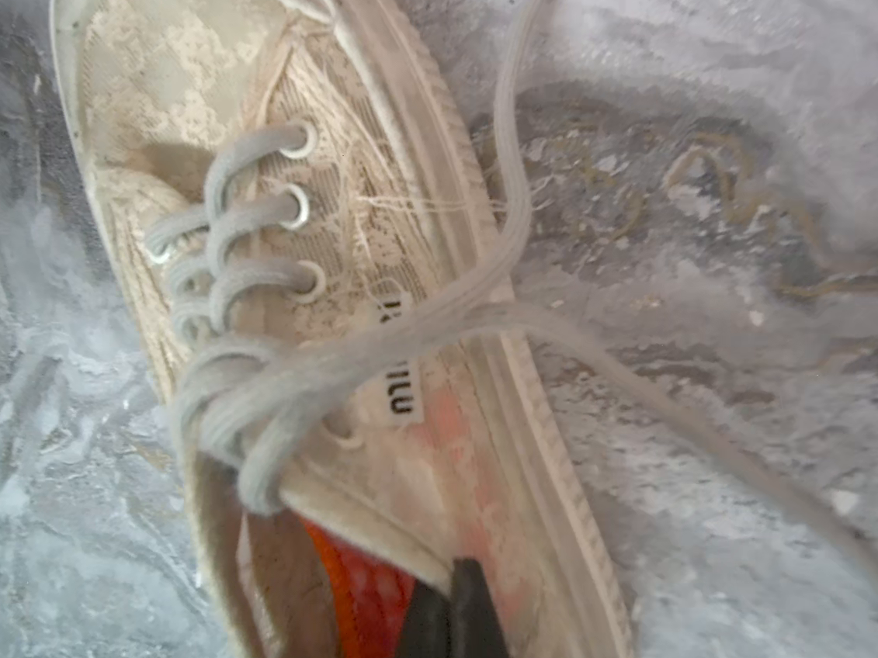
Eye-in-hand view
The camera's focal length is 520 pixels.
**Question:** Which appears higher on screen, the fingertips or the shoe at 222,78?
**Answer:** The shoe at 222,78.

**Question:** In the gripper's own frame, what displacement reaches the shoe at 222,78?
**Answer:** 5.9 cm left, 7.5 cm up and 7.7 cm forward.

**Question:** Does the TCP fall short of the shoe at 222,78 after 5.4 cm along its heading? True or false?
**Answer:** True.

